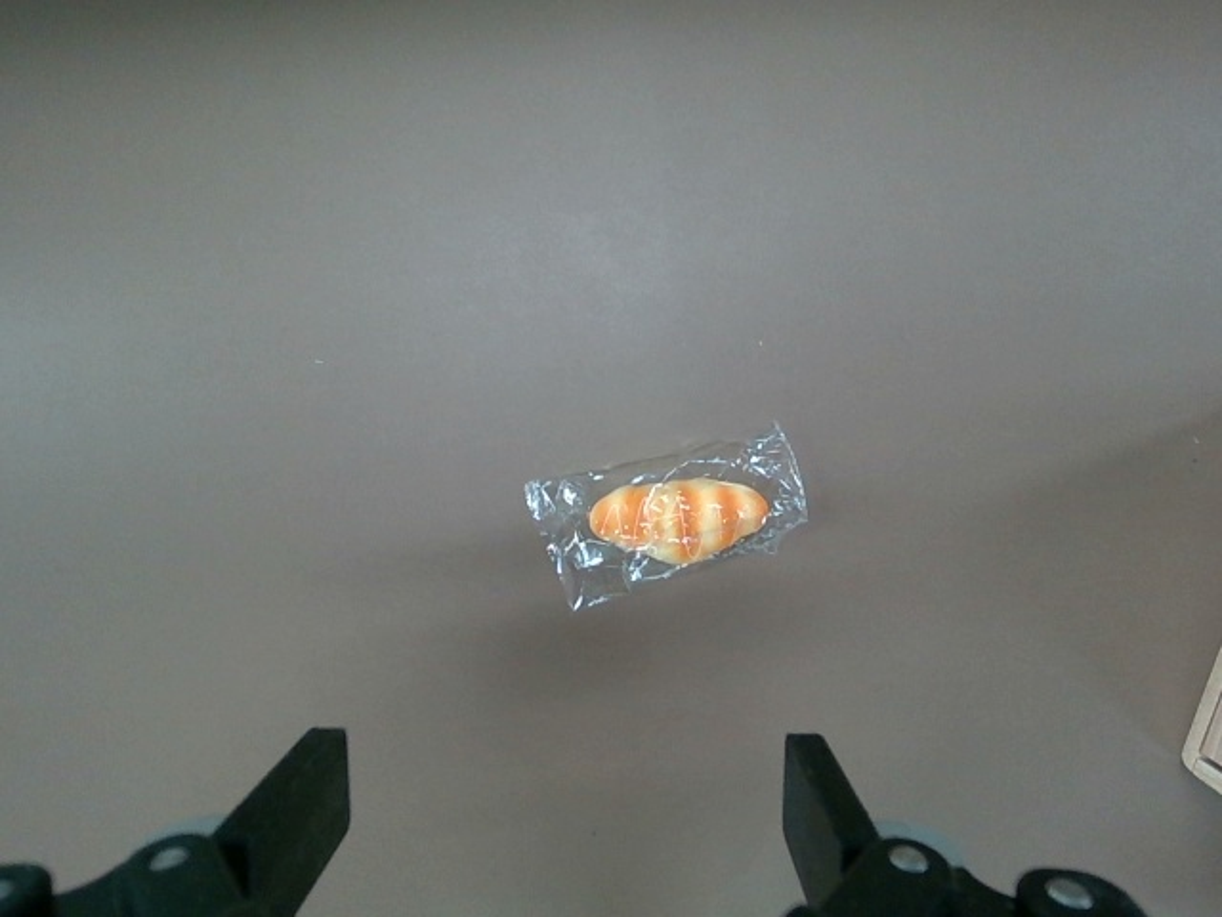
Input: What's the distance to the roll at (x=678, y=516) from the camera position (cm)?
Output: 54.0
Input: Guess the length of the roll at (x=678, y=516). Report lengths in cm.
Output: 13.1
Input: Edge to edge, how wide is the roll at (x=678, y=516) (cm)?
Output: 6.3
